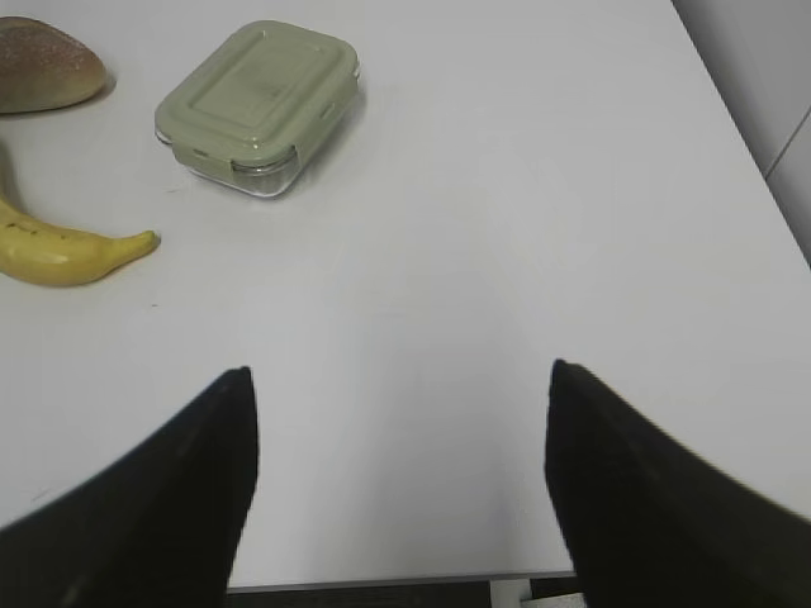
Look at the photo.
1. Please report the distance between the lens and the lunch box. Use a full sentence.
The range from the camera to the lunch box is 0.420 m.
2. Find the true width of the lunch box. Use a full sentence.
Edge to edge, the lunch box spans 0.105 m.
